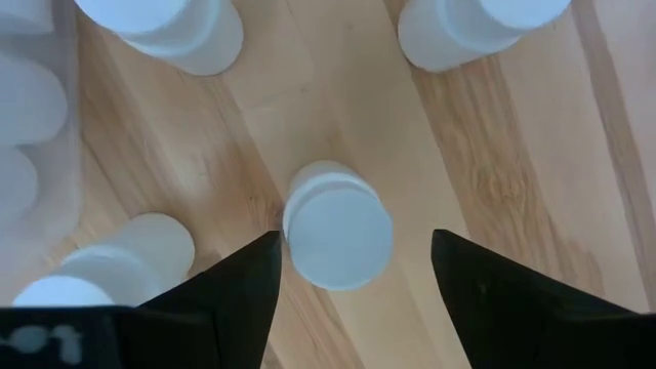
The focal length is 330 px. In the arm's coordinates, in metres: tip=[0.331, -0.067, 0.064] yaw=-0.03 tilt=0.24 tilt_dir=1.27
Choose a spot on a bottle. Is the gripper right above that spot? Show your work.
Bottle: at (454, 31)
Spot straight below the gripper: (360, 245)
Offset right in the picture ≈ 0.036 m
Offset up in the picture ≈ 0.073 m
Picture right, in the arm's axes = (cos(yaw), sin(yaw)) = (cos(-0.03), sin(-0.03)) = (1.000, -0.030)
Picture up, in the arm's axes = (-sin(yaw), cos(yaw)) = (0.030, 1.000)
Move = offset right × picture right + offset up × picture up = 0.036 × (1.000, -0.030) + 0.073 × (0.030, 1.000) = (0.038, 0.072) m
Target = tip + move = (0.331, -0.067) + (0.038, 0.072) = (0.369, 0.005) m
Length of the move = √(0.038² + 0.072²) = 0.081 m
Lined up (within 0.02 m)? 0.081 ≥ 0.02, so no
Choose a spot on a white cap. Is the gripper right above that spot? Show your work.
White cap: at (55, 291)
Spot straight below the gripper: (360, 245)
Offset right in the picture ≈ -0.100 m
Offset up in the picture ≈ -0.014 m
Picture right, in the arm's axes = (cos(yaw), sin(yaw)) = (cos(-0.03), sin(-0.03)) = (1.000, -0.030)
Picture up, in the arm's axes = (-sin(yaw), cos(yaw)) = (0.030, 1.000)
Move = offset right × picture right + offset up × picture up = -0.100 × (1.000, -0.030) + (-0.014) × (0.030, 1.000) = (-0.100, -0.011) m
Target = tip + move = (0.331, -0.067) + (-0.100, -0.011) = (0.231, -0.078) m
Length of the move = √((-0.100)² + (-0.011)²) = 0.101 m
Lined up (within 0.02 m)? 0.101 ≥ 0.02, so no
